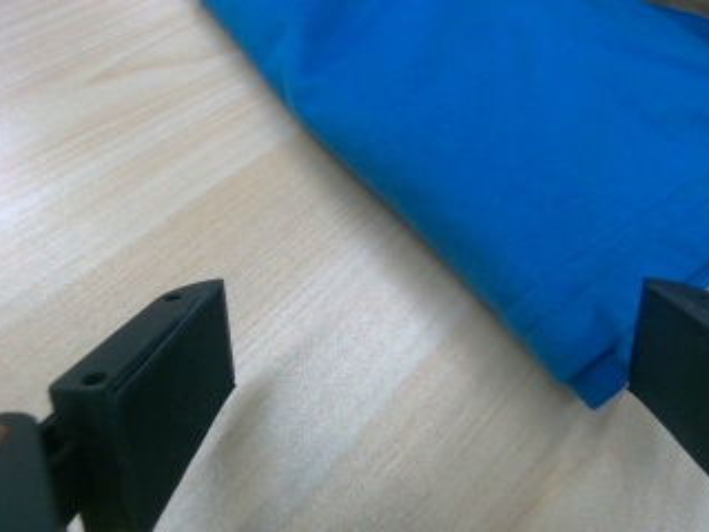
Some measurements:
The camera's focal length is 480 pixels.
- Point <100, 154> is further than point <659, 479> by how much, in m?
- 0.053 meters.
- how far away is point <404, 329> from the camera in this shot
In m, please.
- It's about 0.122 meters away.
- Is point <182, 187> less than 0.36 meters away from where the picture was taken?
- Yes.
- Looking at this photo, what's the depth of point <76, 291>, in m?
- Somewhere near 0.128 meters.
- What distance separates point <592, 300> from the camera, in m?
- Around 0.100 meters.
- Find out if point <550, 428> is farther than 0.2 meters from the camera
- No.
